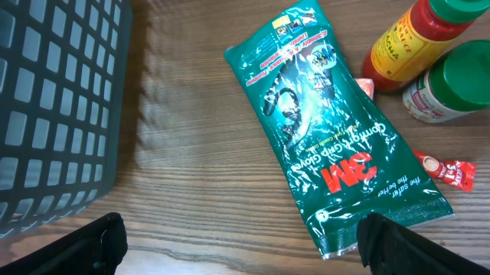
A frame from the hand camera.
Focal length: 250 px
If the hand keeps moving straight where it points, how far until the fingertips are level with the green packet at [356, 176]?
Approx. 6.1 in

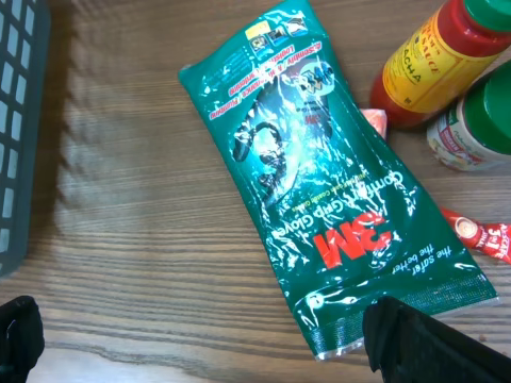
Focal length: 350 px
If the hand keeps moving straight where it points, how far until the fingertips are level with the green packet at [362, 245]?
Approx. 6.1 in

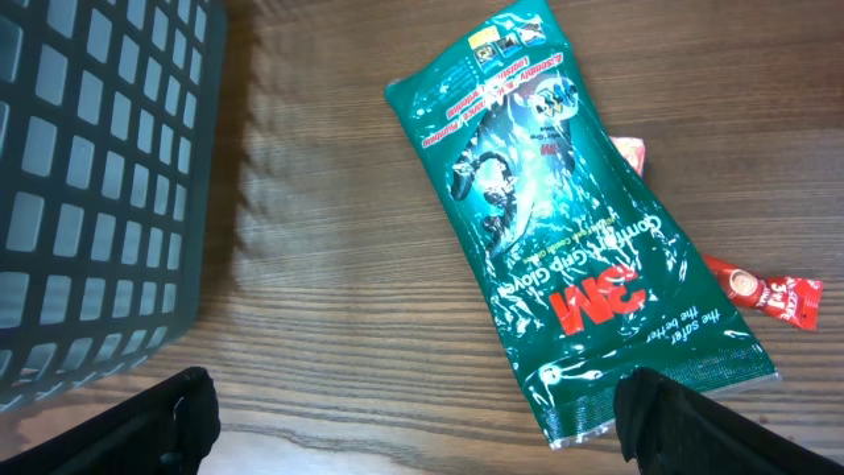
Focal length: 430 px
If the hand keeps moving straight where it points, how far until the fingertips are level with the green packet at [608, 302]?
Approx. 6.2 in

